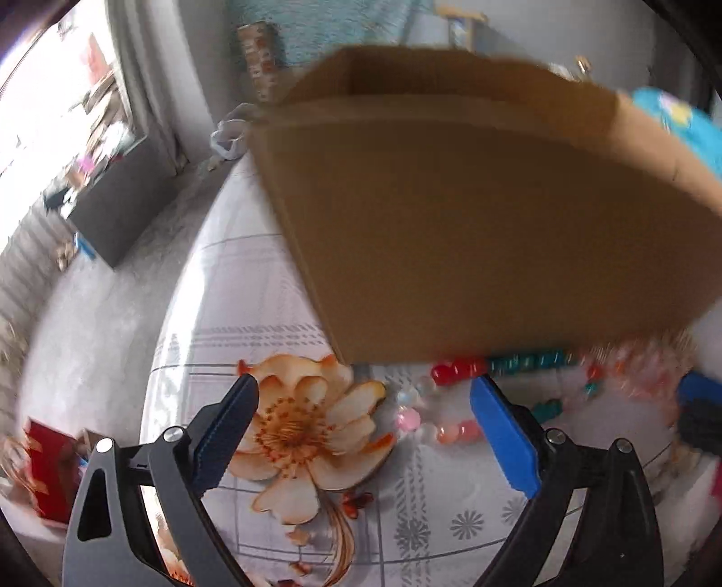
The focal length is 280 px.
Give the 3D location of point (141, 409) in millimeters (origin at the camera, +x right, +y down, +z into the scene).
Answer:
(-647, 309, 582)

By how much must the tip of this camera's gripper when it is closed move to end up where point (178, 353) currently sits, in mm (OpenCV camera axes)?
(-109, -5, 7)

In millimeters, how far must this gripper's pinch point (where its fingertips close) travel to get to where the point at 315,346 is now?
27

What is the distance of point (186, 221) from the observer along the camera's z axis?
100.9 centimetres

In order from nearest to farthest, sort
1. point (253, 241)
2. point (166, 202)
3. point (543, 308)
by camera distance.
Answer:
point (543, 308), point (253, 241), point (166, 202)

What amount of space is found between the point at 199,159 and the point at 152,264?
0.897m

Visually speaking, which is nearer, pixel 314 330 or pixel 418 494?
pixel 418 494

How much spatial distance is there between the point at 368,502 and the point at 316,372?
6.6 cm

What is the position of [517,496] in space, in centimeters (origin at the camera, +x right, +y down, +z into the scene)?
(6.9, 8.5, 8.6)

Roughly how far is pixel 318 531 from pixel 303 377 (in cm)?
7.4

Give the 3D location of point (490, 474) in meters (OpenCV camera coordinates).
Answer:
(0.056, 0.074, 0.095)

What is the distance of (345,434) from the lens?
0.112 meters

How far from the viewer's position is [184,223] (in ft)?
3.293

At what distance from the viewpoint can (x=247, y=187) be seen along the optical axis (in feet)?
0.739

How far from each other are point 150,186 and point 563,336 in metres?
1.612

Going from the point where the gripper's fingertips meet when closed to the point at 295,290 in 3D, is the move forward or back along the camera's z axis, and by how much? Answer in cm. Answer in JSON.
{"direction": "forward", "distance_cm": 2.5}

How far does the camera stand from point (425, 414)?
11.4 cm

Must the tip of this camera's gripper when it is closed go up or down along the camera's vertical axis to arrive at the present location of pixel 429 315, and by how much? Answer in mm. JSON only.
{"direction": "up", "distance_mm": 31}

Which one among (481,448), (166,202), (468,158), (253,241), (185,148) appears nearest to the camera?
(468,158)

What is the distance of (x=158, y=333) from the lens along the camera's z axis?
71.7cm

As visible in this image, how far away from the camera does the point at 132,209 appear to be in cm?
95.1

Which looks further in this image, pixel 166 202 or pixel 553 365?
pixel 166 202

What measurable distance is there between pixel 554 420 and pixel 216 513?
0.168m

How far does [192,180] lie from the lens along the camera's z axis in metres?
1.222

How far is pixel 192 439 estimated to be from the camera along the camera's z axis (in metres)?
0.065

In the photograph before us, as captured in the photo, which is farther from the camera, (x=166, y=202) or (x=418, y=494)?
(x=166, y=202)

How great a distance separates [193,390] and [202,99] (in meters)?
1.695
